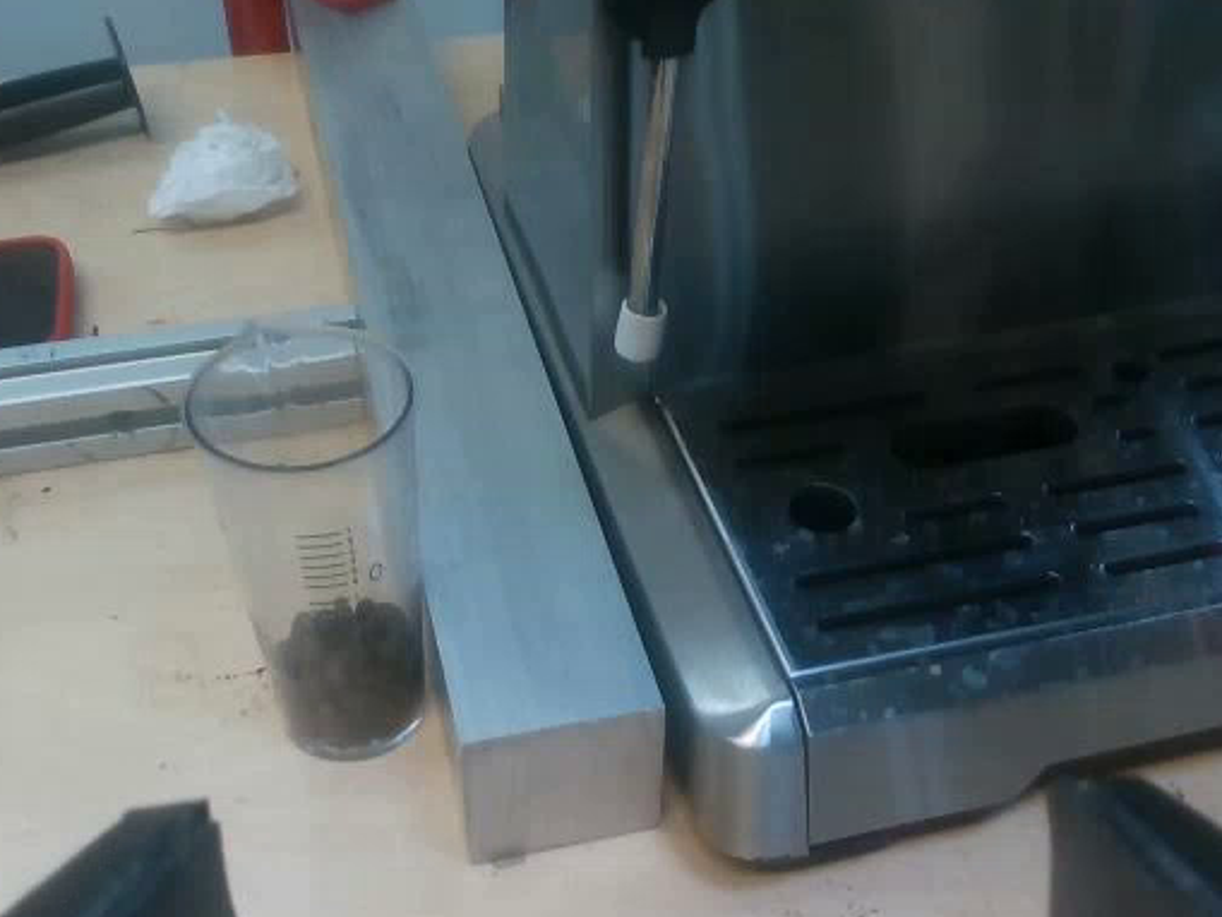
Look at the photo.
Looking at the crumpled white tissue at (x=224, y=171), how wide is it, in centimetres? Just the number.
5.1
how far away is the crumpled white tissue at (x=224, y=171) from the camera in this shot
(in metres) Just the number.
0.559
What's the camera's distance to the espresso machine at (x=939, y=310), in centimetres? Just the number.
43.0
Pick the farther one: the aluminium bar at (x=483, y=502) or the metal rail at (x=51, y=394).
metal rail
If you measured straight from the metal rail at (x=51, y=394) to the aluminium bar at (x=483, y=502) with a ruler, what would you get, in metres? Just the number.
0.157
